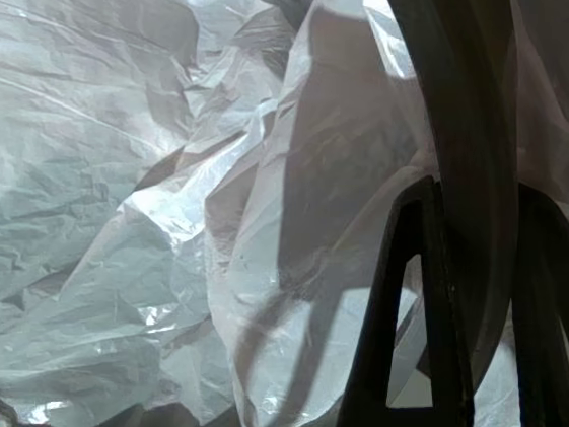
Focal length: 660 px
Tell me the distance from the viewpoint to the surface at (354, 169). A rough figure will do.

around 5 inches

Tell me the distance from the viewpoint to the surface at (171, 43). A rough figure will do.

around 9 inches

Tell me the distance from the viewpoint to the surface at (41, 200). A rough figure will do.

around 9 inches

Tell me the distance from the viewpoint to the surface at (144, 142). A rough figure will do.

around 9 inches

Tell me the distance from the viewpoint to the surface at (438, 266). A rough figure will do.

around 4 inches

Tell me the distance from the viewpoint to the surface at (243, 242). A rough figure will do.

around 6 inches

